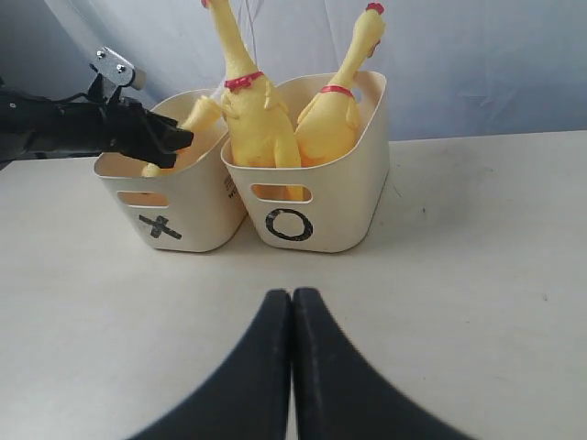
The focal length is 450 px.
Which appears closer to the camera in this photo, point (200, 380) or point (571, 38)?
point (200, 380)

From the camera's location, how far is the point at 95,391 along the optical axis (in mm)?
495

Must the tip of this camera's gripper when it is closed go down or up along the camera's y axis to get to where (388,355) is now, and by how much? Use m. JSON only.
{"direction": "down", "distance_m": 0.118}

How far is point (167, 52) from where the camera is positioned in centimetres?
95.5

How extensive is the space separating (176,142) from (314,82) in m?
0.245

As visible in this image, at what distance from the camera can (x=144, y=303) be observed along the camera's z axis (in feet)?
1.913

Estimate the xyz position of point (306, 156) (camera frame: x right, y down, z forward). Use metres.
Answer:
(0.018, -0.057, 0.569)

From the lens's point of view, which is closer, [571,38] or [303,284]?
[303,284]

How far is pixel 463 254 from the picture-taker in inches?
20.44

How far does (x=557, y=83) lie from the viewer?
0.725 m

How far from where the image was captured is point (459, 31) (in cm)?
72.3

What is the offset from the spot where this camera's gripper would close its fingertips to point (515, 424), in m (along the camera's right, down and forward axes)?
(0.181, 0.149, 0.248)

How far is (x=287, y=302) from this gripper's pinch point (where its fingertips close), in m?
0.017

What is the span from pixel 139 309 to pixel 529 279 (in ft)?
1.495

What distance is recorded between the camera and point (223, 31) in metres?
0.506

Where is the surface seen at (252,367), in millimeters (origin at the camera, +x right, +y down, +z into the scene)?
(-7, 29, 79)

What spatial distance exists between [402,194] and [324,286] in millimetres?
187

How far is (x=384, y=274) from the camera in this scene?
52.3 centimetres

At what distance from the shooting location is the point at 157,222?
61.0cm

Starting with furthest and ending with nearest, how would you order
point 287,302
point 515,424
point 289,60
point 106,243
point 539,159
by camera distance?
point 289,60, point 106,243, point 539,159, point 515,424, point 287,302

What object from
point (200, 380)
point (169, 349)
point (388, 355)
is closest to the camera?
point (388, 355)

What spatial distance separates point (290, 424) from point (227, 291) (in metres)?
0.479

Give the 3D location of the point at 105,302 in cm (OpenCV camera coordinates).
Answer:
(-24.8, 13.5, 60.2)

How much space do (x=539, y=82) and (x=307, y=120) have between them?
1.345 ft

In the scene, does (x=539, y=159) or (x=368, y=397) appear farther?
(x=539, y=159)

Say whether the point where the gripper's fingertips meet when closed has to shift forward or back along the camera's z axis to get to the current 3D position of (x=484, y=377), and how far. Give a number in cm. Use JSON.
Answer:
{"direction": "forward", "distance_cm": 28.4}

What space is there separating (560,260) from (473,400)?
0.189 m
